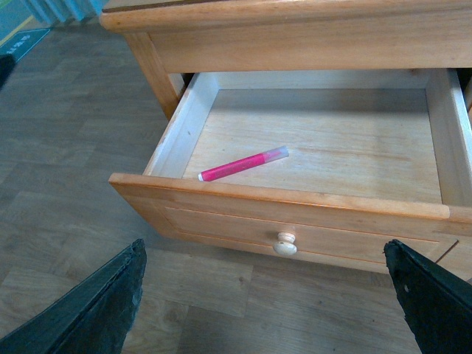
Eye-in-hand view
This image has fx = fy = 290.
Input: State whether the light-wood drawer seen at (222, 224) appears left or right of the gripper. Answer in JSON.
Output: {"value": "left"}
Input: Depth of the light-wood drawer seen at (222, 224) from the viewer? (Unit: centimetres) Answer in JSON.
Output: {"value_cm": 32.8}
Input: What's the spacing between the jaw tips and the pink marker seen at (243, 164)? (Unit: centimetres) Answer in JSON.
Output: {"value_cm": 31.2}
